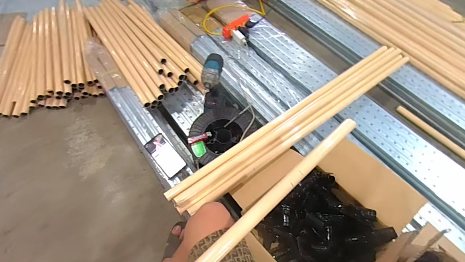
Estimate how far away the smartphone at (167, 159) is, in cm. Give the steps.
Opposite edges: (151, 138), (178, 172)
Real span across the view ≈ 15.1 cm
Apparent span = √((178 − 151)² + (172 − 138)²) = 43 px
Focal length ≈ 250 px
Distance from the camera = focal length × real span / apparent span = 250 × 15.1 / 43 = 87.8 cm
